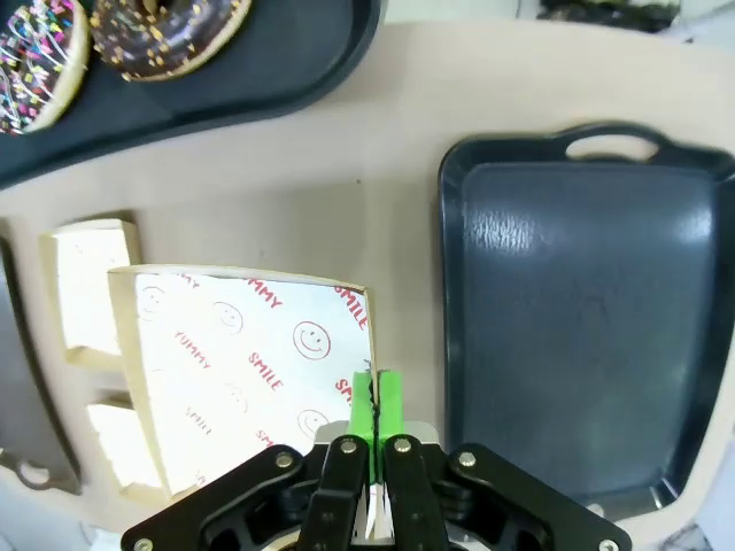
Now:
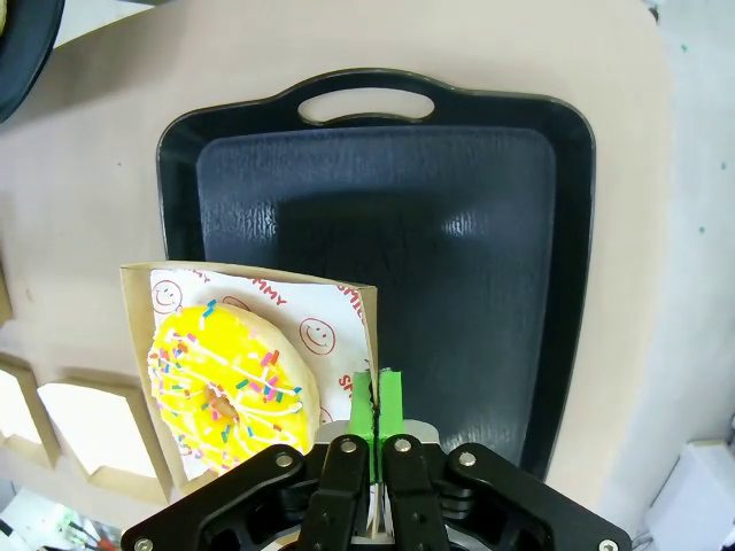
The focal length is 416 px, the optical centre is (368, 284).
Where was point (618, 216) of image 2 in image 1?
out of view
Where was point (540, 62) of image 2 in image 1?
[702, 120]
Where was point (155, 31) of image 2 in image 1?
[397, 48]
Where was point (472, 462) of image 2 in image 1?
on the gripper
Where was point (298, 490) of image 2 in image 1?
on the gripper
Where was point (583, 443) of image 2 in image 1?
[714, 407]
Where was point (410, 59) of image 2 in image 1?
[628, 111]
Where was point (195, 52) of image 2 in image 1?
[448, 77]
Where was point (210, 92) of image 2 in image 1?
[467, 118]
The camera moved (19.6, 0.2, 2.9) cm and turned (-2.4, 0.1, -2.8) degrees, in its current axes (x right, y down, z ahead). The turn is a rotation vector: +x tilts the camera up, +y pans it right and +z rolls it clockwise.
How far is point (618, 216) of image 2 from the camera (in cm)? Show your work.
Match in image 1: out of view, so can't triangulate
Depth by eye ≈ 25.9 cm
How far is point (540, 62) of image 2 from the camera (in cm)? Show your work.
Match in image 1: (702, 120)
Lens distortion: too large to triangulate
Depth by eye ≈ 23.4 cm
